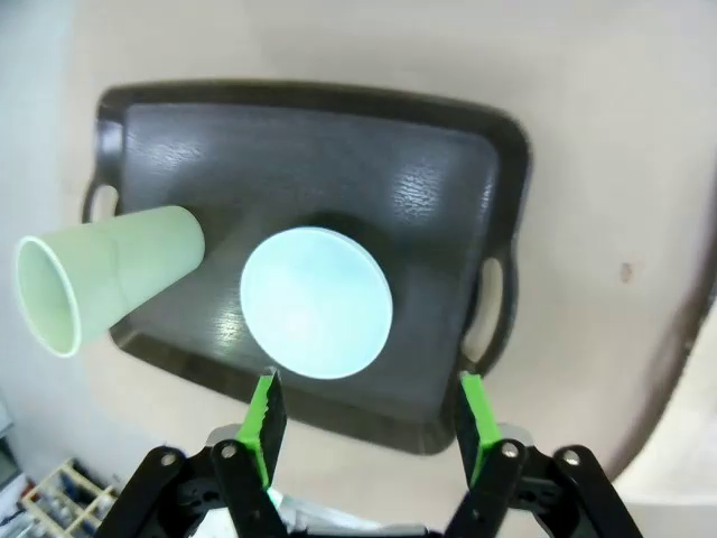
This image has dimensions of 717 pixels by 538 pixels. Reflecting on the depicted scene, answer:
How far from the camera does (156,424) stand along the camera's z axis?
482 millimetres

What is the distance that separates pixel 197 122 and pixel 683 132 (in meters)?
0.402

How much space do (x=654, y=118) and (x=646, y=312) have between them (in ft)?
0.504

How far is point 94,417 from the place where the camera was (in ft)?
7.123

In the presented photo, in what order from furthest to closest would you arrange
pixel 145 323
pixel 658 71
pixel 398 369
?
pixel 145 323
pixel 398 369
pixel 658 71

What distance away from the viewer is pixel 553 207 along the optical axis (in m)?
0.273

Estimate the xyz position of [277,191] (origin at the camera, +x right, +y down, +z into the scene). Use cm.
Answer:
(-6.8, -6.9, 32.3)

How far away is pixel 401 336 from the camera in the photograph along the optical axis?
0.335m

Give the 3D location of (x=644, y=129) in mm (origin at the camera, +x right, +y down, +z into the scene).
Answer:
(209, -108, 233)

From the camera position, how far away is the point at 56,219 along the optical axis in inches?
16.47

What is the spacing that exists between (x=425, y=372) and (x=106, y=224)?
0.284 metres

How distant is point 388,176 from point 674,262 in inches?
9.52

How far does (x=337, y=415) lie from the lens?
0.367 m

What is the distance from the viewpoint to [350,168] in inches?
11.90

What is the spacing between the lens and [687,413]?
27.1 centimetres

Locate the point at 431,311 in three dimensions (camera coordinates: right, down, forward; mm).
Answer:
(57, 28, 320)

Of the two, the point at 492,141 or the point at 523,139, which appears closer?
the point at 523,139

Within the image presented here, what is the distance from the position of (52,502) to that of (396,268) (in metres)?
3.393

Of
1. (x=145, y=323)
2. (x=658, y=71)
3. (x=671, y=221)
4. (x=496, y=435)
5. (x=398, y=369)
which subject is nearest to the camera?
(x=496, y=435)

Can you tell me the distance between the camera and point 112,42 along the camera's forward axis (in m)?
0.322

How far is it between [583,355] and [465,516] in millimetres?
275

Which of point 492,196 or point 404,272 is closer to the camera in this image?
point 492,196

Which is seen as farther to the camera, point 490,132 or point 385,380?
point 385,380
